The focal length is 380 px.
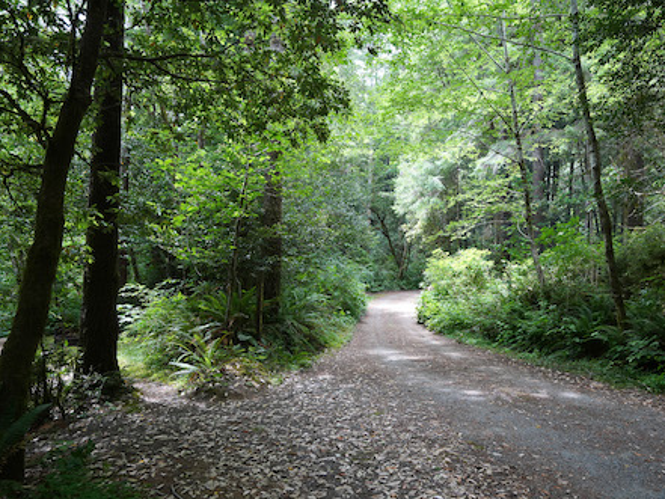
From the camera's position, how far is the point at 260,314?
8447mm

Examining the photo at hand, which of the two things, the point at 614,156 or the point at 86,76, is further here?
the point at 614,156

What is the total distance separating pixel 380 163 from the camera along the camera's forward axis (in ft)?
103

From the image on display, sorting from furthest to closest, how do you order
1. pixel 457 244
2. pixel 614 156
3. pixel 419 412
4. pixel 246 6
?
pixel 457 244, pixel 614 156, pixel 419 412, pixel 246 6

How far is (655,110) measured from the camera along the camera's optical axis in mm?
6806

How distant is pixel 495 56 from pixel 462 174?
477 inches

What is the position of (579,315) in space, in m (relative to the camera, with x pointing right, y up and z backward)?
(5.77, -1.54, -8.21)

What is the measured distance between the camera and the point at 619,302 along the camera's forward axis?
7.24 m

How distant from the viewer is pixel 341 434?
181 inches

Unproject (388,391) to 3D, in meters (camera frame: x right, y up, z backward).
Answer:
(0.97, -2.39, -6.27)

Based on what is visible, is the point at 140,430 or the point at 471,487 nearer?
the point at 471,487

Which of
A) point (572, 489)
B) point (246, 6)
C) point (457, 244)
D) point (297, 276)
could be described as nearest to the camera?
point (572, 489)

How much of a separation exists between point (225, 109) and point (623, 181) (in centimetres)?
733

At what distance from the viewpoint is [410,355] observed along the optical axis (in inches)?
367

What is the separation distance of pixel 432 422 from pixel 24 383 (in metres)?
4.20

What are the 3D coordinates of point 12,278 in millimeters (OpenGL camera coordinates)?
(-9126, -876, -12279)

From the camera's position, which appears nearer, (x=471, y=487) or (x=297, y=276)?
(x=471, y=487)

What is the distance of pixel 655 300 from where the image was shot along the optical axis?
23.1 ft

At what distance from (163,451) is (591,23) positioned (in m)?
9.16

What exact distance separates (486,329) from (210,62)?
9.62 m

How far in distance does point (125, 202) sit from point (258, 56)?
346 cm

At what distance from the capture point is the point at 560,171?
27915 millimetres

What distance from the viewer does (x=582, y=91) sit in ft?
23.6
